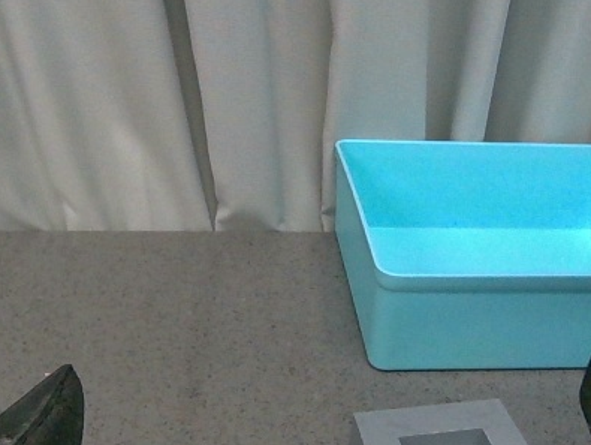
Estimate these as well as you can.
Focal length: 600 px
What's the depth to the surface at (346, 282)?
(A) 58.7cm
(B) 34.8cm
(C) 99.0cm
A
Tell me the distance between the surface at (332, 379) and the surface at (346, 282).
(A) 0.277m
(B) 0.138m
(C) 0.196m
B
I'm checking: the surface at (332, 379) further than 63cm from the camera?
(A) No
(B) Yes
A
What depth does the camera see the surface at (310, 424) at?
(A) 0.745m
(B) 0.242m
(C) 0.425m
C
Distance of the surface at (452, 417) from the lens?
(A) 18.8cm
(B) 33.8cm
B
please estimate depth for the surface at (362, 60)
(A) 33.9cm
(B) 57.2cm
B
